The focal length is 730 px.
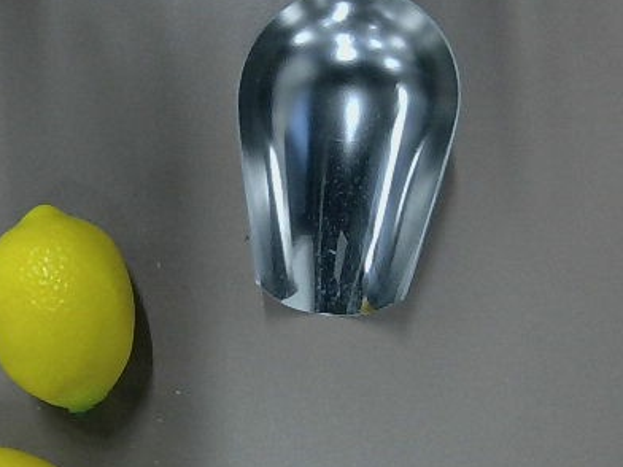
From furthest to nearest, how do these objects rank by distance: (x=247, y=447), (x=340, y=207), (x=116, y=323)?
(x=247, y=447) > (x=340, y=207) > (x=116, y=323)

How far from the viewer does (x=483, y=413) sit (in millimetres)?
363

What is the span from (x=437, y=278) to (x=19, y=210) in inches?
8.39

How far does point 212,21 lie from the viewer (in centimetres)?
37.0

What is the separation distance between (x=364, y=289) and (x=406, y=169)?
0.06 m

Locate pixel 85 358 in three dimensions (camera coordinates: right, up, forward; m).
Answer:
(-0.097, -0.053, 0.308)

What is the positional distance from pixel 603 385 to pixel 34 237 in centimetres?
27.6

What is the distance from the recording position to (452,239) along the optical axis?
0.37 m

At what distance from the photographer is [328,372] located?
364mm

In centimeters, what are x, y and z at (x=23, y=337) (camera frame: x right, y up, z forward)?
(-12.1, -4.4, 30.1)

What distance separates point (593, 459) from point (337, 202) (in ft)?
0.58

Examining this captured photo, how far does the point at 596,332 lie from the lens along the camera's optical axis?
1.196 ft

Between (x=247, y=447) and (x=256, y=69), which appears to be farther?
(x=247, y=447)

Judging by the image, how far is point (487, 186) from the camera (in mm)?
368

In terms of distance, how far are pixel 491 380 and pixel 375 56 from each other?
166 mm

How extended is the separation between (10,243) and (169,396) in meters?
0.11

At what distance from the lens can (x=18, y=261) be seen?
306 millimetres

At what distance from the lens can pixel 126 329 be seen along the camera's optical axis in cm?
32.6

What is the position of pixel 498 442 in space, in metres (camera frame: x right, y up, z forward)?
(0.091, -0.102, 0.363)

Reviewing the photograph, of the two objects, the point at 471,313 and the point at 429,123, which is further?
the point at 471,313

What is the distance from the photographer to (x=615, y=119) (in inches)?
14.47

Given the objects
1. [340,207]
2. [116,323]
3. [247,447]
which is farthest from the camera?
[247,447]
